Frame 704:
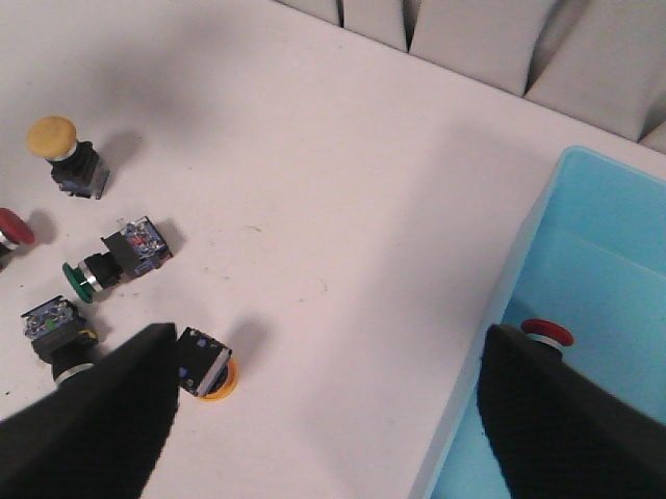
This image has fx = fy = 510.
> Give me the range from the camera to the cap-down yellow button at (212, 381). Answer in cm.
35.2 cm
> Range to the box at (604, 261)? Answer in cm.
44.5 cm
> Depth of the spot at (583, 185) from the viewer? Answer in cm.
39.8 cm
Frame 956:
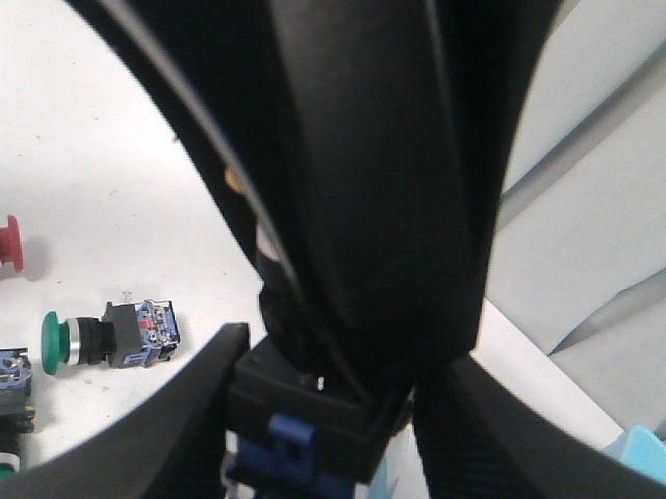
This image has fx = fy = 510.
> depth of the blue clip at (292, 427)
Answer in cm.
7.3 cm
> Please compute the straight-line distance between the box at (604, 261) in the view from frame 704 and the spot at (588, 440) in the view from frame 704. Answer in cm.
42.1 cm
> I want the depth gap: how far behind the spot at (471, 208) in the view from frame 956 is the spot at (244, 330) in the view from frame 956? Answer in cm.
5.0 cm
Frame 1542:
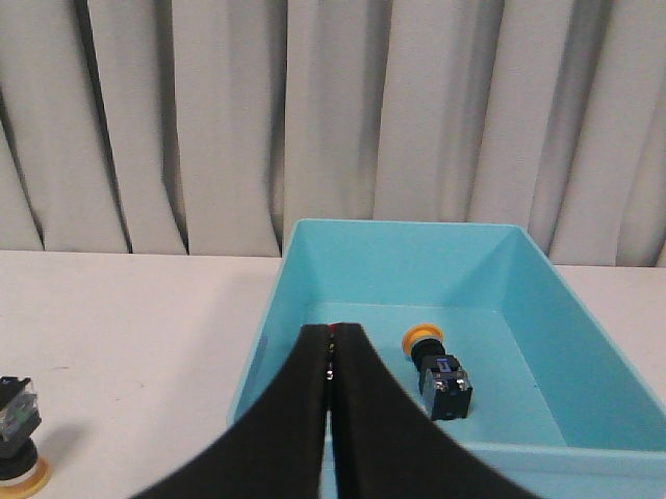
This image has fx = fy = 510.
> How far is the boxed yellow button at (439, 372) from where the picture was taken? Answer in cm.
41.0 cm
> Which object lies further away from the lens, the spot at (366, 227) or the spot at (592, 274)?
The spot at (592, 274)
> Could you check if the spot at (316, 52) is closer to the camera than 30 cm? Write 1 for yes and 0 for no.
0
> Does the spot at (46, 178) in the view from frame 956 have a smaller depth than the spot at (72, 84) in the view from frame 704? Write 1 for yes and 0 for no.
1
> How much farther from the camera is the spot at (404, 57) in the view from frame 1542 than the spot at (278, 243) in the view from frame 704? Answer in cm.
10.9 cm
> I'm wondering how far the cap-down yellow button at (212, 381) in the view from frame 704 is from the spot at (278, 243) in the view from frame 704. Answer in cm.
14.3 cm
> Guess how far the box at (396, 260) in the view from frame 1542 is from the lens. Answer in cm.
55.1 cm
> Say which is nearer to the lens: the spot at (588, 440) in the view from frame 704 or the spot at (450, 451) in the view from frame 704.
The spot at (588, 440) in the view from frame 704
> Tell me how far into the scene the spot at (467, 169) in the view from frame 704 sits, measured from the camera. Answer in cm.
48.8 cm
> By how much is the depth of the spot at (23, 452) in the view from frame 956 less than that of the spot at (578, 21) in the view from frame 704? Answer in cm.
11.9 cm
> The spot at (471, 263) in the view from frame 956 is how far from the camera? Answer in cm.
6.9 cm
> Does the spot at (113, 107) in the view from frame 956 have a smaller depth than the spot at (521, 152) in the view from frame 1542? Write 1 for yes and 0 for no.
1
